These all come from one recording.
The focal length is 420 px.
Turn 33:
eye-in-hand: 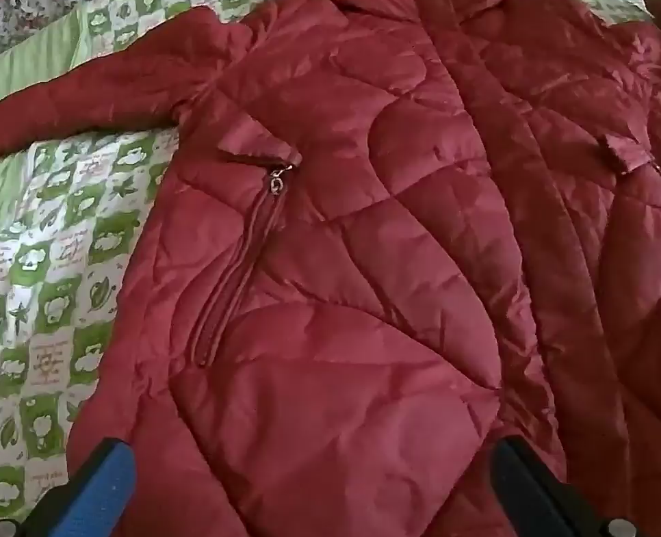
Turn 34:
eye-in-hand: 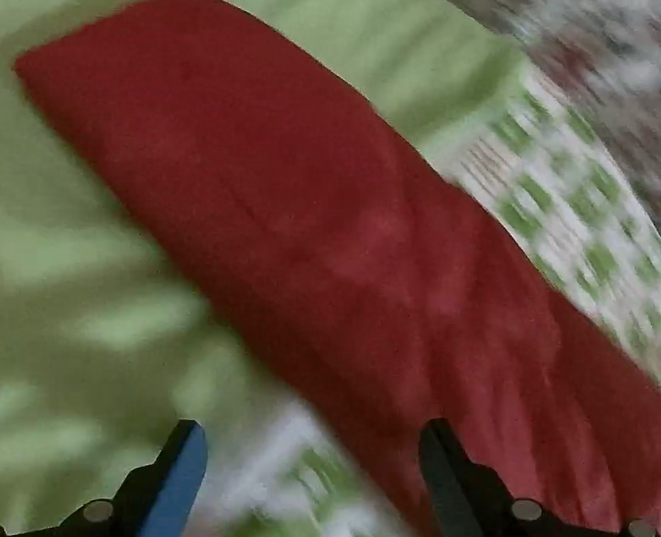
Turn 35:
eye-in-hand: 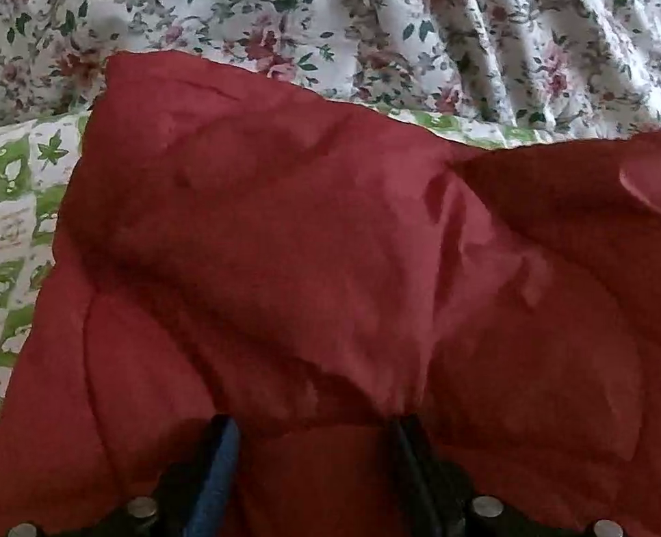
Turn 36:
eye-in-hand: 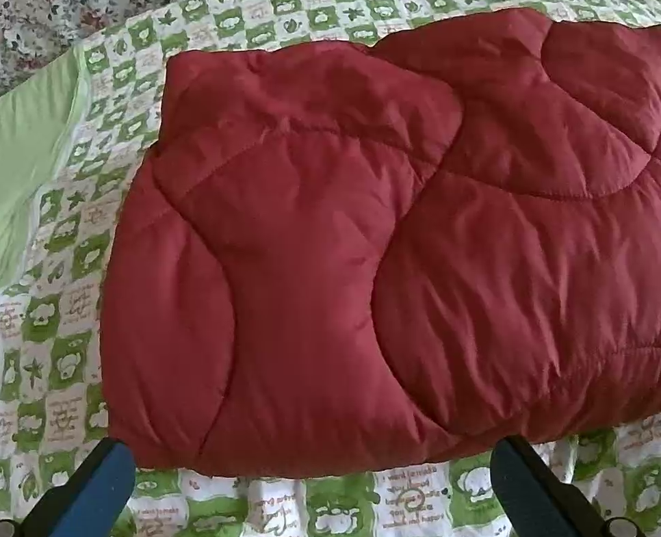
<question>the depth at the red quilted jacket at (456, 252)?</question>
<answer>6.8 inches</answer>
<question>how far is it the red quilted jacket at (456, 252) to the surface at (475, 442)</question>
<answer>3.2 inches</answer>
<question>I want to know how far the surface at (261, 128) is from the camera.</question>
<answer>9.1 inches</answer>
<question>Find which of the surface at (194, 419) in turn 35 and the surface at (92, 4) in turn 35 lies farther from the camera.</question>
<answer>The surface at (92, 4) in turn 35</answer>
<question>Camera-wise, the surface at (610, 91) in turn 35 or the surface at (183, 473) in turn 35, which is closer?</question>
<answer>The surface at (183, 473) in turn 35</answer>
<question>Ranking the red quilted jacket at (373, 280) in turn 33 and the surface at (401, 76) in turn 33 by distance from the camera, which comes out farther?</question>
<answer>The surface at (401, 76) in turn 33</answer>
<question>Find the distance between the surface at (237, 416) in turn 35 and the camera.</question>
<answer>4.4 inches</answer>
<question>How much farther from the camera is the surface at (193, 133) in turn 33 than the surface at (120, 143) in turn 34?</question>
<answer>7.5 inches</answer>
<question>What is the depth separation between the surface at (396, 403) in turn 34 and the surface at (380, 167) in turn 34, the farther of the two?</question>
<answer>1.6 inches</answer>
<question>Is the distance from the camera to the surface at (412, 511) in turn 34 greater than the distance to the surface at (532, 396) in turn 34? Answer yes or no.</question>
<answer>No</answer>
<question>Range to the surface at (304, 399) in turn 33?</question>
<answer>6.7 inches</answer>
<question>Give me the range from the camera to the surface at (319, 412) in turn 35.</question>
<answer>4.4 inches</answer>
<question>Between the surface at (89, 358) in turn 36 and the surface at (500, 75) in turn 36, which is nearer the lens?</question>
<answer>The surface at (500, 75) in turn 36</answer>
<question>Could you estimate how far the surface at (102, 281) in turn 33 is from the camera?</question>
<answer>10.9 inches</answer>
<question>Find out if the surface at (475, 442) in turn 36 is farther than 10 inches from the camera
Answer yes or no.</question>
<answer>No</answer>
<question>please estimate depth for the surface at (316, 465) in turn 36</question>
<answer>6.7 inches</answer>
